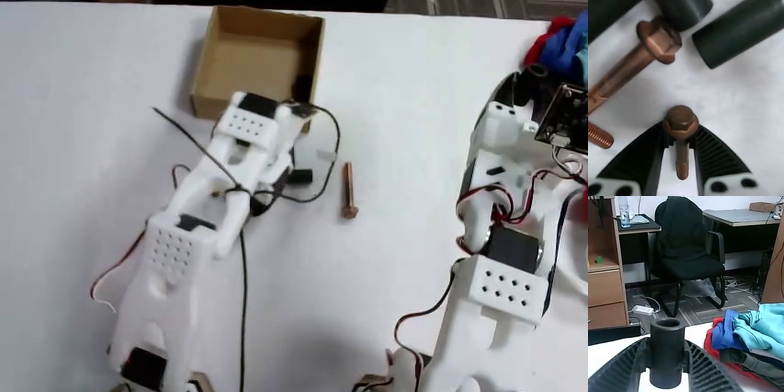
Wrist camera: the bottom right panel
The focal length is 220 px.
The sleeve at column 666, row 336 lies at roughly twelve centimetres from the camera.
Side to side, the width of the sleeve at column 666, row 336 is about two centimetres.
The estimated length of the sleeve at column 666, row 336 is four centimetres.
